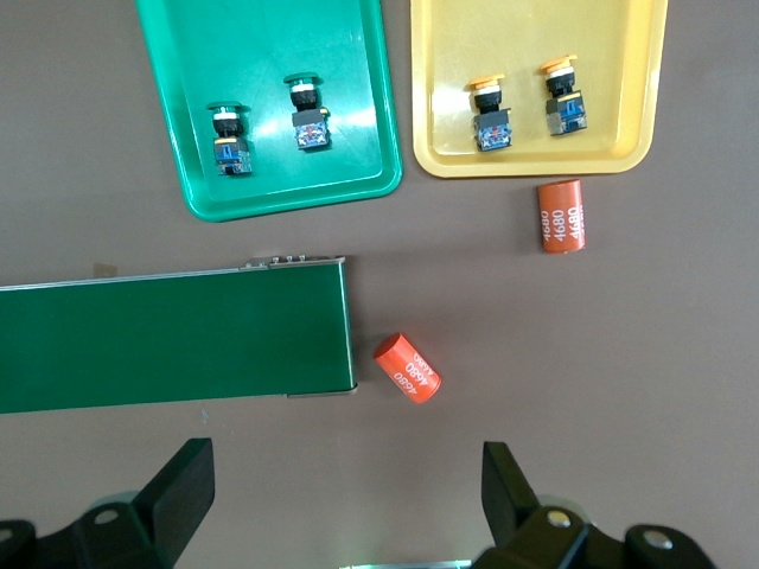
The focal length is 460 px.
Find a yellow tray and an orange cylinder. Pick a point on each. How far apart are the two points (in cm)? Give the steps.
Yellow tray: pixel (467, 40), depth: about 50.4 cm
Orange cylinder: pixel (560, 198), depth: about 51.4 cm
Offset in the image plane: about 20.3 cm
Depth offset = 51.4 - 50.4 = 1.0 cm
Distance = sqrt(offset in the image plane^2 + depth offset^2) = sqrt(20.3^2 + 1.0^2) = 20.3 cm
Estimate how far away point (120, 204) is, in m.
0.551
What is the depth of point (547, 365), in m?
0.599
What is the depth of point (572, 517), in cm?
10.4
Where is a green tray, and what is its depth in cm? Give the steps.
Position in the image: (217, 50)
Edges: (164, 112), (389, 82)
Apparent size = sqrt((389 - 164)^2 + (112 - 82)^2) = 227 px
Real size: about 25.1 cm
Distance from the camera = focal length * real size / apparent size = 460 * 25.1 / 227 = 50.9 cm
